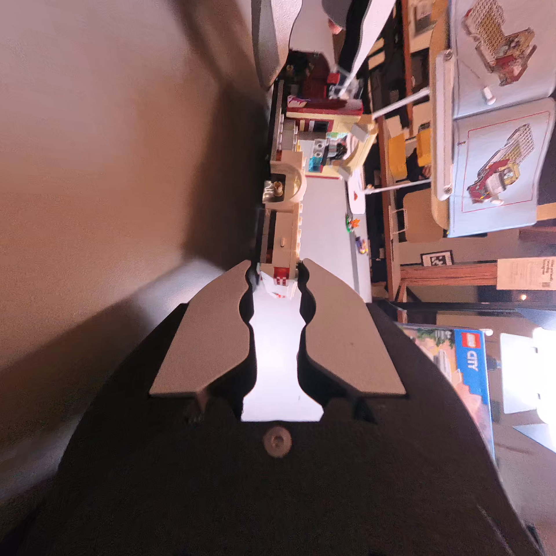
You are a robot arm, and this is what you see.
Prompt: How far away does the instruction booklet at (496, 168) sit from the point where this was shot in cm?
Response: 37.0 cm

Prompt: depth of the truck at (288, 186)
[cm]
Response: 13.4 cm

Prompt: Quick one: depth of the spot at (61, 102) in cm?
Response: 8.3 cm

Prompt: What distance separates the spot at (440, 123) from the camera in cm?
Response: 37.0 cm

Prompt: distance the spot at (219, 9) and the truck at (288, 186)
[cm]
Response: 13.6 cm

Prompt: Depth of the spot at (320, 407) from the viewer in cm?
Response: 28.4 cm

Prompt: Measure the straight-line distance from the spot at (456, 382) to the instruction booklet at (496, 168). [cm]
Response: 41.1 cm

